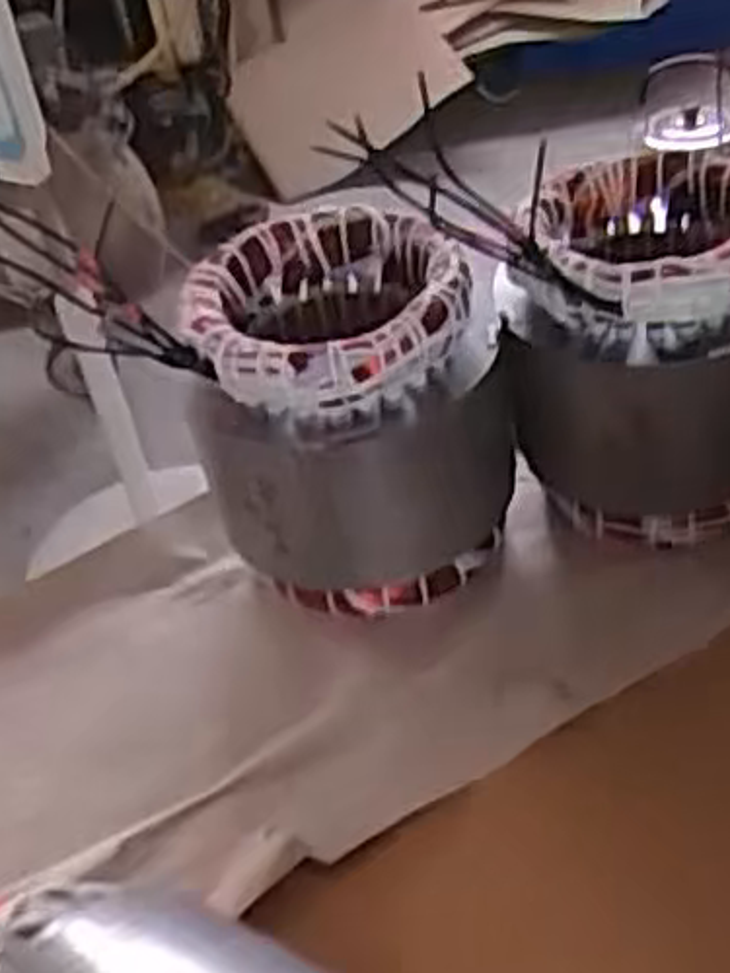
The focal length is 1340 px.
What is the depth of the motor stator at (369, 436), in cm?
66.0
